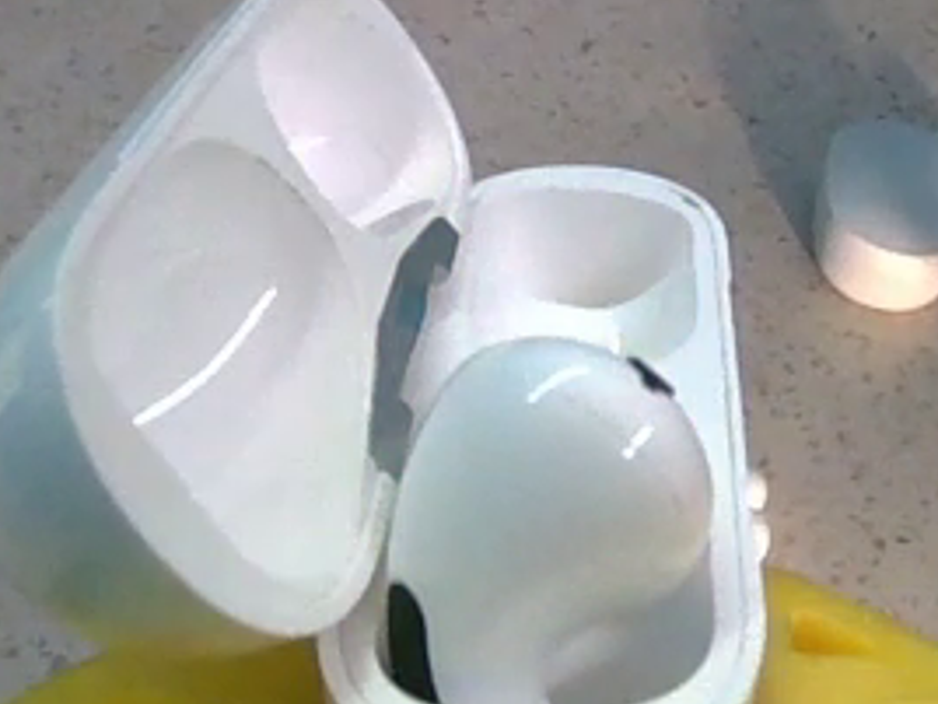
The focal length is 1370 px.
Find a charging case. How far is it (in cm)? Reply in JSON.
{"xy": [197, 366], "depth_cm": 6.1}
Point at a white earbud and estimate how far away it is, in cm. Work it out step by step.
Pixel: (554, 488)
Opposite edges: (393, 528), (708, 528)
Size in the image = 708 - 393 = 315 px
Physical size ≈ 1.5 cm
Distance from the camera = focal length × physical size / size in the image = 1370 × 1.5 / 315 = 6.5 cm
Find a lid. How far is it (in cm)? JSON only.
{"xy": [173, 481], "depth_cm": 5.5}
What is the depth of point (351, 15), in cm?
9.8
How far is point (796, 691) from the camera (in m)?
0.069
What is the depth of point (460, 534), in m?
0.063
